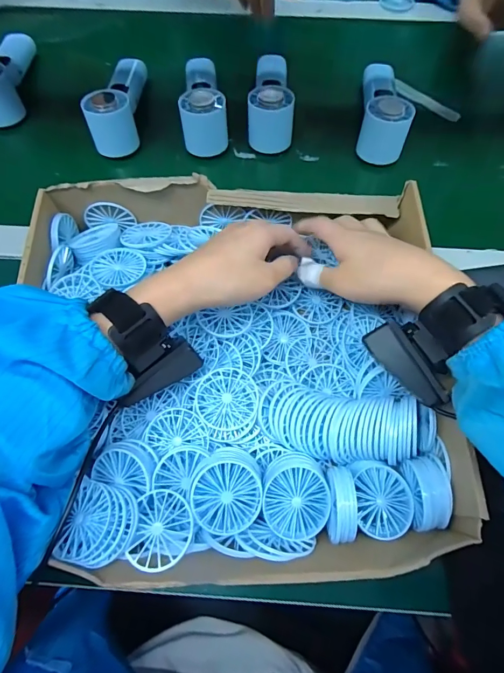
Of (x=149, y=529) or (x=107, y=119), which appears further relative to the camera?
(x=107, y=119)

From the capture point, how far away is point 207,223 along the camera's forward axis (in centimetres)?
40.5

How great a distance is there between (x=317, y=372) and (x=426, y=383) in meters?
0.096

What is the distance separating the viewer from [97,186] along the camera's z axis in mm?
361

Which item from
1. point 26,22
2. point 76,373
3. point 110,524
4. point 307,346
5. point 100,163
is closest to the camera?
point 76,373

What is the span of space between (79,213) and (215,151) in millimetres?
186

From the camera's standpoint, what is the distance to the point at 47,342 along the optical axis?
0.224 metres

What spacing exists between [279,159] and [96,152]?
232mm

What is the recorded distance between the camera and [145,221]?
401 millimetres

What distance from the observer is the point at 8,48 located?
0.524 metres

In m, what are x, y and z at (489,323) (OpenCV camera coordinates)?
(0.149, -0.008, 0.240)

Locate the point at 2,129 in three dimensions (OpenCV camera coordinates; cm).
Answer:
(-33.7, -27.9, 51.8)

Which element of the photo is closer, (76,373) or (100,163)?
(76,373)

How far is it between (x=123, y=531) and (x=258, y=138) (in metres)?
0.432

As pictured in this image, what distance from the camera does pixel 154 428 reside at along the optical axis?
30.7 centimetres

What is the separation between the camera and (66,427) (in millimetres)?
238

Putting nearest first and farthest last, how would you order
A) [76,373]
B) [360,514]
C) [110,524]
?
[76,373] → [110,524] → [360,514]

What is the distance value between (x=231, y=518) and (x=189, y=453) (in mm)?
56

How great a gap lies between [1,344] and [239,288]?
162 millimetres

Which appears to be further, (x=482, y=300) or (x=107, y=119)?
(x=107, y=119)

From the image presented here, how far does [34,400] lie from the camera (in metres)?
0.232

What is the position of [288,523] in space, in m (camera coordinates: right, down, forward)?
(0.027, 0.134, 0.276)

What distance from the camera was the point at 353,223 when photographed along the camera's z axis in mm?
353
